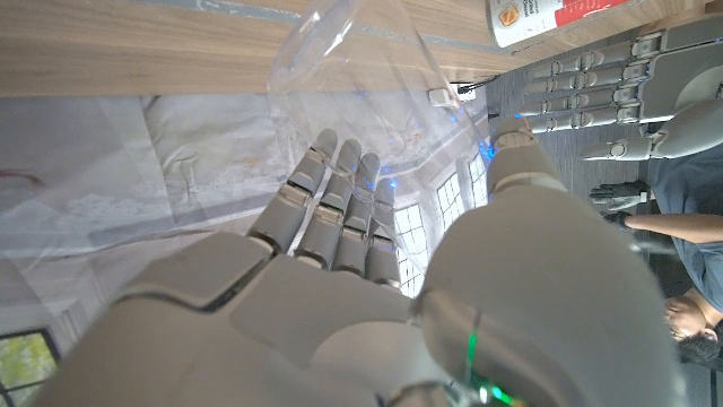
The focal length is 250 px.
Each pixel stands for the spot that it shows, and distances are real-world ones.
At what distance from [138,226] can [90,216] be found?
5.2 cm

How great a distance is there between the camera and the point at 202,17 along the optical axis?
23.3 cm

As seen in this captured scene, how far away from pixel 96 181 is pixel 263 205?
23.1 centimetres

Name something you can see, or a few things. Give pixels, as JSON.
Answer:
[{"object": "transparent bottle", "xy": [362, 84]}]

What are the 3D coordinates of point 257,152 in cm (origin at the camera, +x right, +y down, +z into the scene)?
(-21.3, -10.8, 48.9)

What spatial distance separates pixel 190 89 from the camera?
0.402 m

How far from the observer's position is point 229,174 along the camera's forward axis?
46.2 cm

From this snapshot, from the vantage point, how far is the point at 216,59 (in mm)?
317

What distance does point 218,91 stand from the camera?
1.413ft

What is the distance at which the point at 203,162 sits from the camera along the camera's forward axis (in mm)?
439

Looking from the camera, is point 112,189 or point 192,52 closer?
point 192,52

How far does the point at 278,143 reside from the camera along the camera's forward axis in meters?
0.513

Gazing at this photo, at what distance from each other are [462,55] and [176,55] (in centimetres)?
49.2

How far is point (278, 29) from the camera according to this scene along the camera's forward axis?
0.919 ft

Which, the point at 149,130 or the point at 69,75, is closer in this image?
the point at 69,75

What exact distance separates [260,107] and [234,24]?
25.0cm

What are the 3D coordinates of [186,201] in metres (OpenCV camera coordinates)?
(-0.303, -0.016, 0.425)

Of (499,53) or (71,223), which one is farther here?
(499,53)
